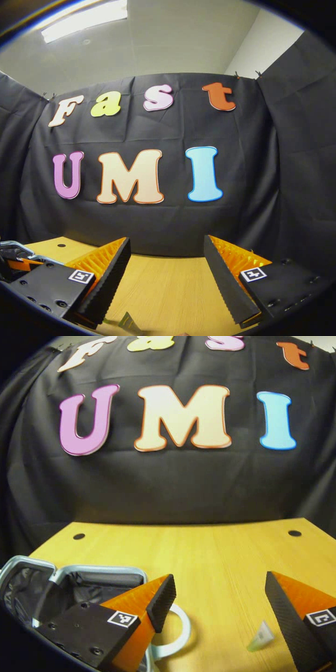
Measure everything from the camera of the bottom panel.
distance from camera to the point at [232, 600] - 0.299 meters
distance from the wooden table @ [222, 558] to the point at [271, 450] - 0.453 meters
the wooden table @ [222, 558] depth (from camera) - 0.455 meters
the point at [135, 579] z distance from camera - 0.321 meters
